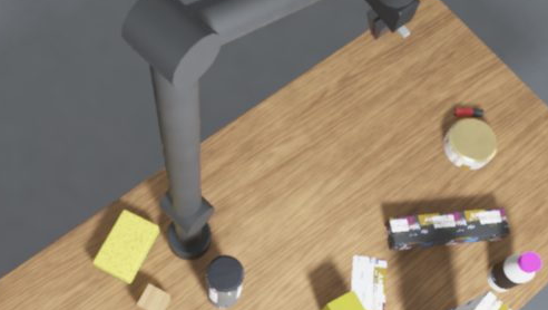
Question: How far away from the viewer does the bottle at pixel (514,271) sit? Reply in plain English.
Answer: I'd say 98.4 centimeters.

Question: depth from camera for the spot at (187,160)
Reply in plain English.
Answer: The depth is 69.0 centimeters.

Question: Based on this photo, what's the distance between the spot at (187,160) and the spot at (475,154)? Reply in plain English.
Answer: They're about 60.3 centimeters apart.

